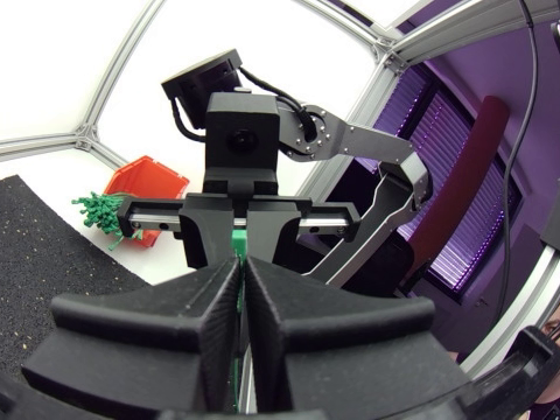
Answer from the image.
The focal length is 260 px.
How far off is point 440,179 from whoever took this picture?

249.5 cm

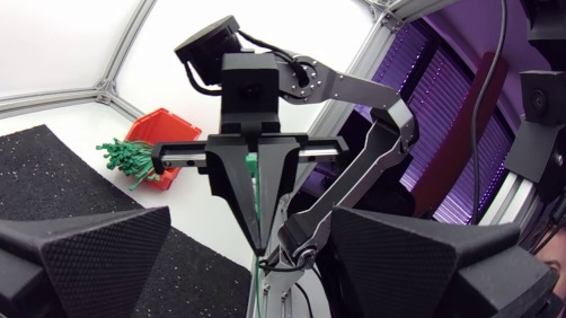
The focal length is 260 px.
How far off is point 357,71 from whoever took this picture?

74.0 cm

